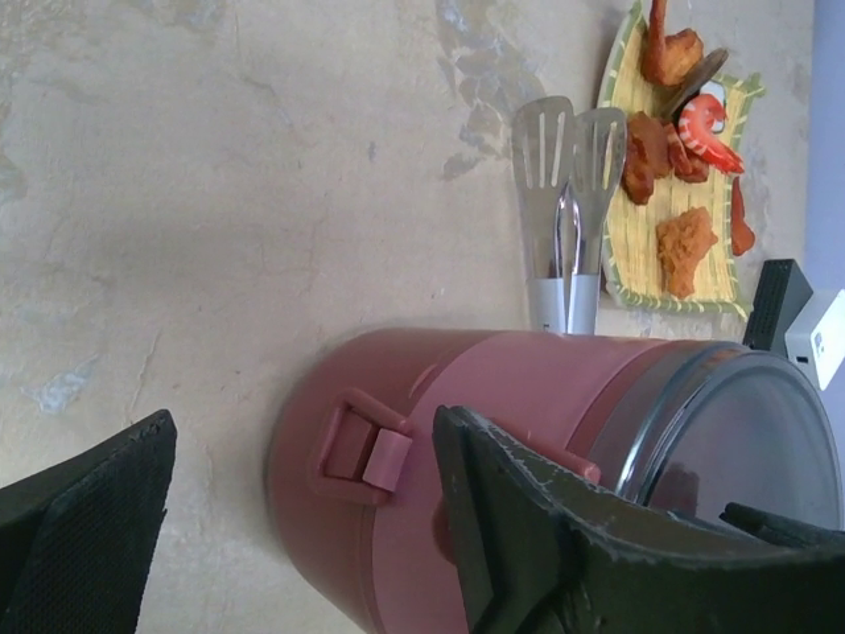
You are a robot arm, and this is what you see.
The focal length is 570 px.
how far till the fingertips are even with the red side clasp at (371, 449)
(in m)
0.015 m

